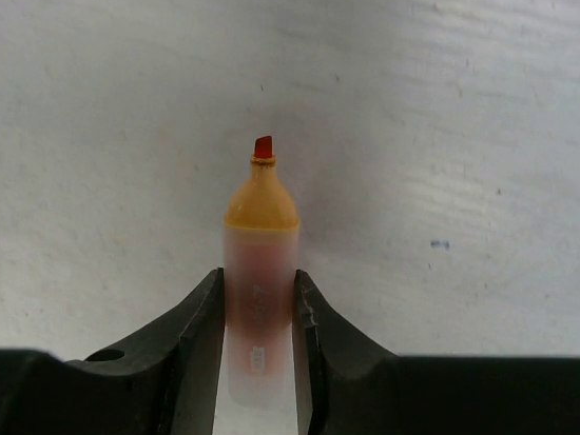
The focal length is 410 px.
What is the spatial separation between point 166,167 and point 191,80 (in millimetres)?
36

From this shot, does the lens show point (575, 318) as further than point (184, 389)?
Yes

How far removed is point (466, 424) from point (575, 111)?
0.434 ft

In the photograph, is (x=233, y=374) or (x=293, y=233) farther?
(x=233, y=374)

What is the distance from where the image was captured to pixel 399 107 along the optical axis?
5.42 inches

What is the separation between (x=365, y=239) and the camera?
0.161 m

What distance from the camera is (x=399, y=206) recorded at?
153mm

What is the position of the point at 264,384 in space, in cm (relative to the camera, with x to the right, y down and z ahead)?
(-1.0, 6.2, 14.9)

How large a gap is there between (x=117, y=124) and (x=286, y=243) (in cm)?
8.3

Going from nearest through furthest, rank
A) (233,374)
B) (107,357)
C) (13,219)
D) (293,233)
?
(107,357), (293,233), (233,374), (13,219)

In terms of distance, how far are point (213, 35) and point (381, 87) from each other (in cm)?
5.7

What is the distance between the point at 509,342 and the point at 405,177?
0.087 m

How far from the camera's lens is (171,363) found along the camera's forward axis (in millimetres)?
71

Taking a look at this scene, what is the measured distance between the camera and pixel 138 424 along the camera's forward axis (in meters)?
0.054

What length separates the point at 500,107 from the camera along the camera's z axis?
132 mm

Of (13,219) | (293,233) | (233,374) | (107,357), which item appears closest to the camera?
(107,357)

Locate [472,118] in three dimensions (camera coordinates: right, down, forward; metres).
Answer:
(0.059, -0.032, 0.135)

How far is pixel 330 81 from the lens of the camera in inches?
5.41

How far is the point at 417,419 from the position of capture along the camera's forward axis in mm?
32

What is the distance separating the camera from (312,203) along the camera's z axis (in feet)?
0.519

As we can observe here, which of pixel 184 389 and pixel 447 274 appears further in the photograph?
pixel 447 274

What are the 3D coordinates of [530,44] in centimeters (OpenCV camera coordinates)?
(7.0, -5.0, 12.4)

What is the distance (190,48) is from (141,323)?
0.134 metres
